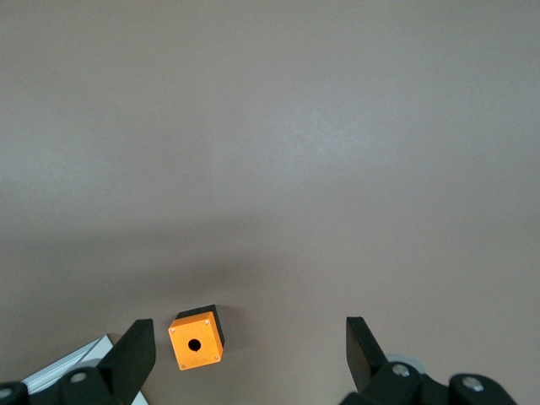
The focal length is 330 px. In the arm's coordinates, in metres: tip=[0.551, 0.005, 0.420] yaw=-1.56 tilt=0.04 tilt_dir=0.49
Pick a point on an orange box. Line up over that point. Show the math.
Orange box: pixel (196, 333)
Where the gripper would land: (268, 217)
Offset right in the picture ≈ -0.122 m
Offset up in the picture ≈ -0.189 m
Picture right, in the arm's axes = (cos(yaw), sin(yaw)) = (cos(-1.56), sin(-1.56)) = (0.011, -1.000)
Picture up, in the arm's axes = (-sin(yaw), cos(yaw)) = (1.000, 0.011)
Move = offset right × picture right + offset up × picture up = -0.122 × (0.011, -1.000) + (-0.189) × (1.000, 0.011) = (-0.190, 0.120) m
New position = tip + move = (0.551, 0.005) + (-0.190, 0.120) = (0.361, 0.125) m
Length of the move = √((-0.190)² + 0.120²) = 0.225 m
Lined up already (within 0.02 m)? 0.225 ≥ 0.02, so no
